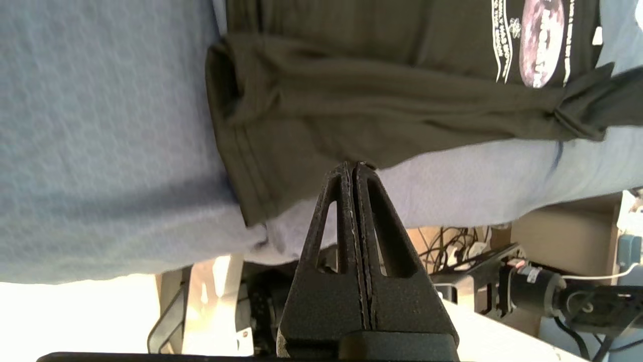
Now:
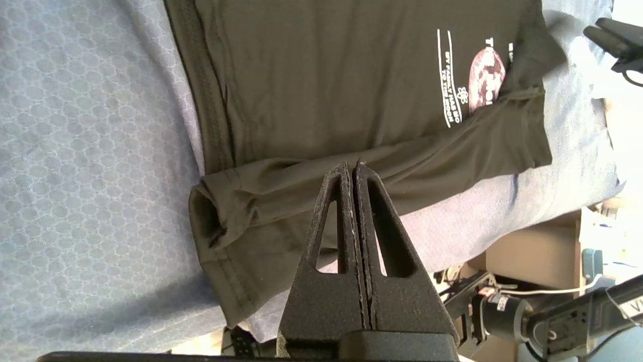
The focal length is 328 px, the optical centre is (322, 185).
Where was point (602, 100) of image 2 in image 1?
out of view
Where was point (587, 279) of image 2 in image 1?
[622, 267]
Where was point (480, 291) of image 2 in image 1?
[509, 262]
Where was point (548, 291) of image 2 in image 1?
[576, 276]
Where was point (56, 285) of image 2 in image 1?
[60, 158]
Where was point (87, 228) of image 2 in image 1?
[94, 93]
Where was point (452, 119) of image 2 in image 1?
[501, 54]
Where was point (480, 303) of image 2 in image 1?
[508, 274]
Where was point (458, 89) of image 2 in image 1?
[510, 21]
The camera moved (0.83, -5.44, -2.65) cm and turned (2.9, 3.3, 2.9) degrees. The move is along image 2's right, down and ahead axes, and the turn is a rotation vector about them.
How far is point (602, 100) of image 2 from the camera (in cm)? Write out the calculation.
Same point in image 1: out of view, so can't triangulate
Estimated depth ~ 88.5 cm
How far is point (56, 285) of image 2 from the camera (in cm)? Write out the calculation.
Same point in image 1: (60, 158)
Lens distortion: small
Without the rotation = (60, 158) rotated by (-2.9, -3.3, -2.9) degrees = (27, 188)
Shift in y = 188 - 285 = -97 px
Pixels from centre = 188 - 185 = 3 px
Depth = (focal length * move down - pixels from centre * move ahead) / shift = (328 * (-5.44) - 3 * (-2.65)) / (-97) = (-1784.32 - (-7.95)) / (-97) = -1776.37 / (-97) = 18.3 cm
